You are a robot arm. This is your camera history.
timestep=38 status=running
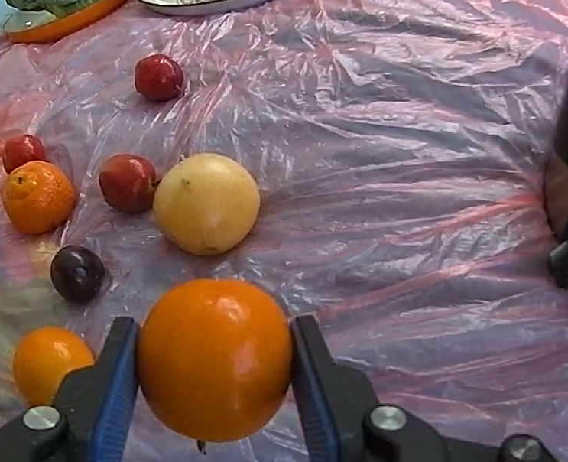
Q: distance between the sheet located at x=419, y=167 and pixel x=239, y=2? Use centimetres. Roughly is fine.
26
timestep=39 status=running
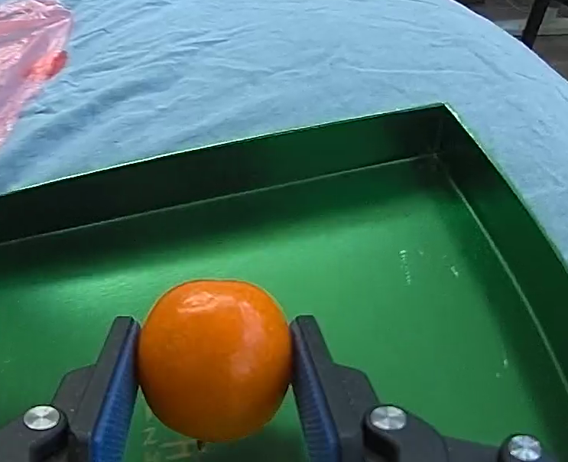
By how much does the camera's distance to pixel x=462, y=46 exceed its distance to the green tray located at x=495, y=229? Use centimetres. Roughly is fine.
13
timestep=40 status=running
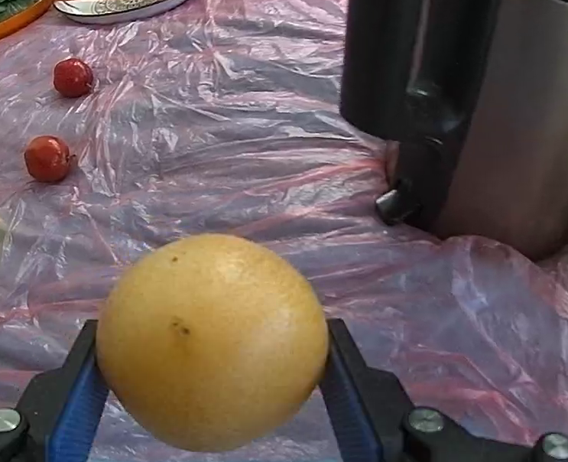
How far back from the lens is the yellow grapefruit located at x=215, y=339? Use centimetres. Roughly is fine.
9
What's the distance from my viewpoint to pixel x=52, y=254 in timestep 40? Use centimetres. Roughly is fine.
26
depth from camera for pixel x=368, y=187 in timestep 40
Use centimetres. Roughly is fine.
29
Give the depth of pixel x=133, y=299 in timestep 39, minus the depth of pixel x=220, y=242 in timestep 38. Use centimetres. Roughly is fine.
-3
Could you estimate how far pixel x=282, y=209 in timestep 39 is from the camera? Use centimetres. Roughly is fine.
22
